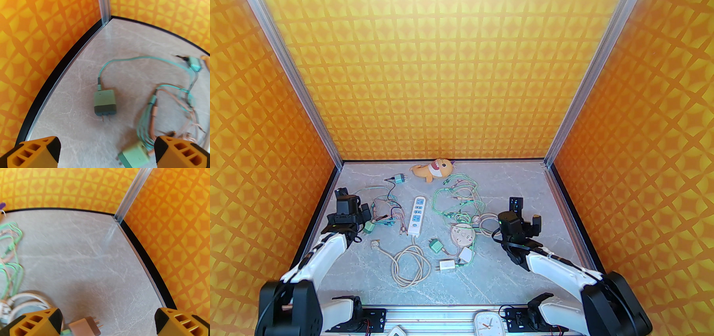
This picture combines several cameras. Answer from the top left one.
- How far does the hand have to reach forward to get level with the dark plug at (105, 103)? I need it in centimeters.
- around 11.3 cm
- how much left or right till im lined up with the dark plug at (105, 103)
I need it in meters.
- 0.012 m to the right
